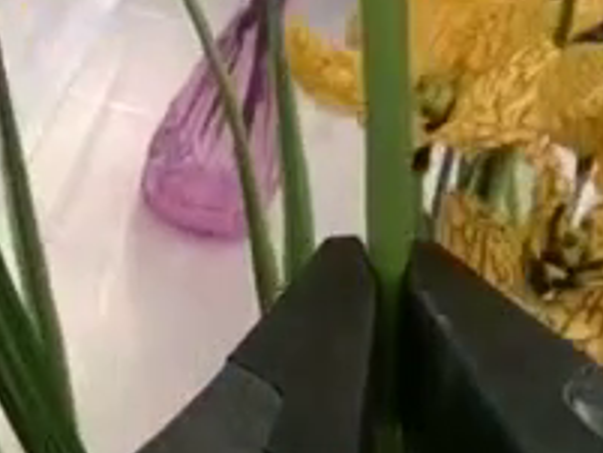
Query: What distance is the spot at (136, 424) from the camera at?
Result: Close to 0.395 metres.
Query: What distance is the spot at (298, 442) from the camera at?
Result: Close to 0.065 metres.
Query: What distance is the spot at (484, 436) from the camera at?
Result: Close to 0.071 metres.
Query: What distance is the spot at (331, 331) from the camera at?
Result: Close to 0.082 metres.
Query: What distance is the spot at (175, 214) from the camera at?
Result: Close to 0.488 metres.
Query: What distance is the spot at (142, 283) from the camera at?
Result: Close to 0.458 metres.
